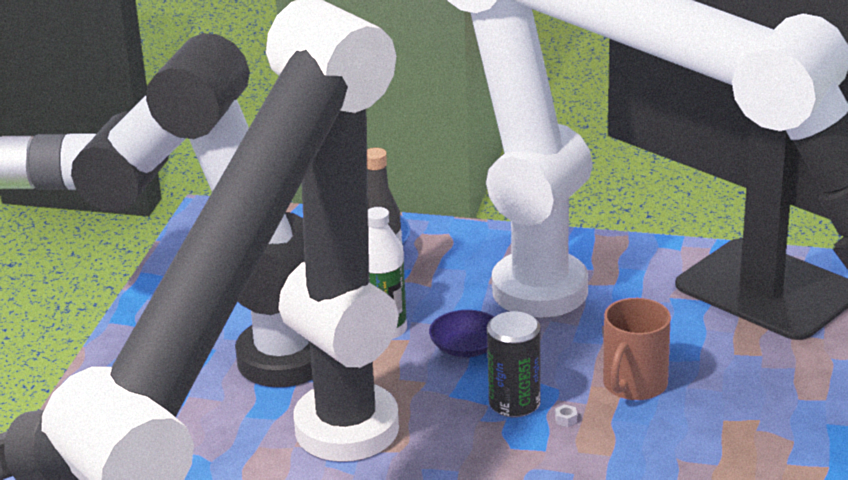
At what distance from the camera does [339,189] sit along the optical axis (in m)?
1.977

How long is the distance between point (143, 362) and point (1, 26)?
2.423m

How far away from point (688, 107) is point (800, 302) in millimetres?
308

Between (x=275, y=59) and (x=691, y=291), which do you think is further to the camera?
(x=691, y=291)

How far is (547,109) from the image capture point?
2.287 m

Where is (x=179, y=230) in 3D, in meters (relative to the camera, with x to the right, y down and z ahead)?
(-0.369, -0.014, 2.634)

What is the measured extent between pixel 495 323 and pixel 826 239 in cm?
188.2

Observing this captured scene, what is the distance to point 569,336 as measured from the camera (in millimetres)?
2355

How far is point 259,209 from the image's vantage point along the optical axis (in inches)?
69.27

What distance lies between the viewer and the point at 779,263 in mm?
2373

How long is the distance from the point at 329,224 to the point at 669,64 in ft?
2.076

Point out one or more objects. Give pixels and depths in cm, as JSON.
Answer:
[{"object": "can", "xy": [514, 364], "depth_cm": 215.8}, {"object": "nut", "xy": [566, 415], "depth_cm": 218.2}]

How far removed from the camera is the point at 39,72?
392.1cm

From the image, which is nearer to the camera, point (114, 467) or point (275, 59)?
point (114, 467)

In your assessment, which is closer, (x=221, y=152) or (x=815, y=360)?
(x=221, y=152)

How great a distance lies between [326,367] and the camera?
2.101 metres

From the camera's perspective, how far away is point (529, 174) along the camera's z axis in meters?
2.288

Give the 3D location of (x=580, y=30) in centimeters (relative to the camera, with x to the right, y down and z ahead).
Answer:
(43.7, -58.4, 486.7)
